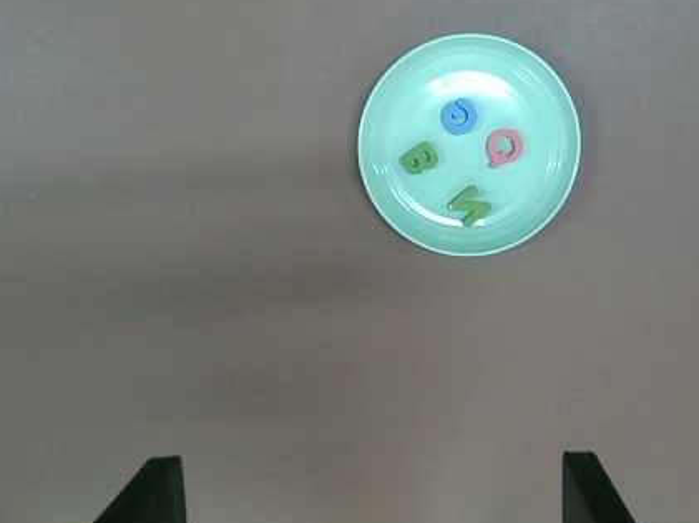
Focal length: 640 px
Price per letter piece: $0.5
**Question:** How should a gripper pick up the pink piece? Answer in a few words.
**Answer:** Pinch it gently by its edges.

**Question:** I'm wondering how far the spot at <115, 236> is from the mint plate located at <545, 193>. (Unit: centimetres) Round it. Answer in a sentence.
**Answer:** Between the mint plate located at <545, 193> and the spot at <115, 236>, the distance is 41 cm.

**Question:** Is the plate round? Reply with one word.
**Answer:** Yes

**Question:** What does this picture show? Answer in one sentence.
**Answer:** A mint green plate holding four colourful letter-shaped pieces sits on a plain grey-brown surface, with two dark gripper fingers at the bottom edge.

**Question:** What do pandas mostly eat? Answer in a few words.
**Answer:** Mostly bamboo

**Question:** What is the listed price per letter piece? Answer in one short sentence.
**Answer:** The listed price is $0.5 per letter piece.

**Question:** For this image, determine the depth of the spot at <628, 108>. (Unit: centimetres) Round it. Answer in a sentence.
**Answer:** From the lens, the spot at <628, 108> is about 56 cm away.

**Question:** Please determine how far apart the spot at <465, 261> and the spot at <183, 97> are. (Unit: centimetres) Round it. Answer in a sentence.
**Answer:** The segment joining the spot at <465, 261> and the spot at <183, 97> has a length of 30 cm.

